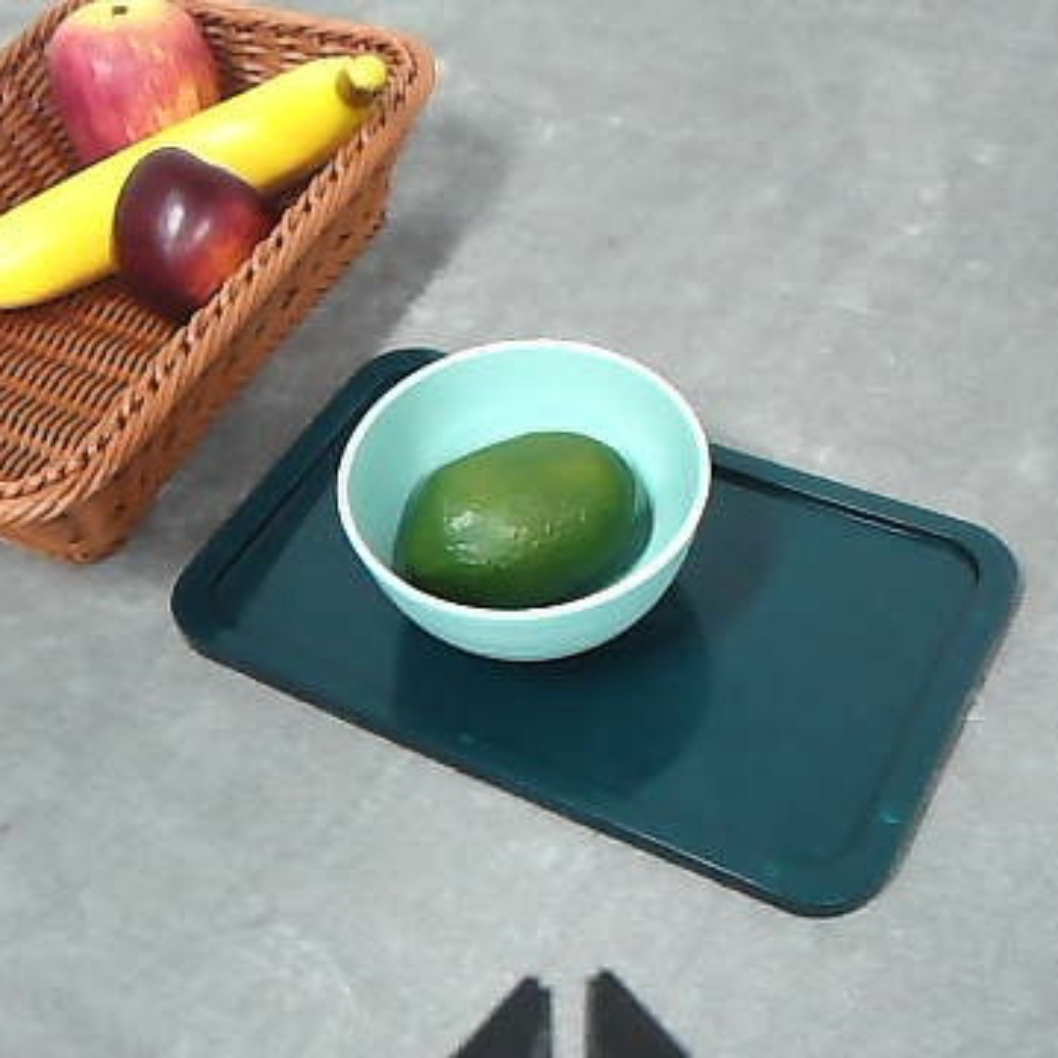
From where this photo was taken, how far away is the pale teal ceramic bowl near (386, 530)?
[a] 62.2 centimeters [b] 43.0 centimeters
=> b
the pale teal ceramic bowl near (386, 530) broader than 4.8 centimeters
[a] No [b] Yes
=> b
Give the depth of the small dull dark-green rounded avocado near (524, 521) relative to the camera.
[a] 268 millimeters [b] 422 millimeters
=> b
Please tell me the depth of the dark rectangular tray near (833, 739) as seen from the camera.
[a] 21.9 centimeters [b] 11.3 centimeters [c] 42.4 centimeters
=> c
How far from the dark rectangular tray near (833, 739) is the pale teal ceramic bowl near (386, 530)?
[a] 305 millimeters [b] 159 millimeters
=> b
